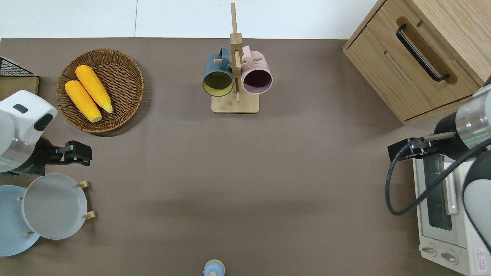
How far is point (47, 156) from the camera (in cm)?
45.9
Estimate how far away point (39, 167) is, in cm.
45.4
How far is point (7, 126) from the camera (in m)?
0.366
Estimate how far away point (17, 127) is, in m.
0.384
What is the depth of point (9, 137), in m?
0.367
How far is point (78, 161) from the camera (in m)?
0.532
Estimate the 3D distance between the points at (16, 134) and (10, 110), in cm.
4.8
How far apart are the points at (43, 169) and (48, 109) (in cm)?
22.4
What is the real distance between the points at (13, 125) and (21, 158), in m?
0.053
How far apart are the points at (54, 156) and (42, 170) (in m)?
0.121
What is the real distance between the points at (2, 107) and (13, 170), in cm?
9.8
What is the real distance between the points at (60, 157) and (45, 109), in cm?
11.8
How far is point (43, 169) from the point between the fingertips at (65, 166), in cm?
4.3
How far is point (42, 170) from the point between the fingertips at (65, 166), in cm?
4.3
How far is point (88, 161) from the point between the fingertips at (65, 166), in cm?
5.6
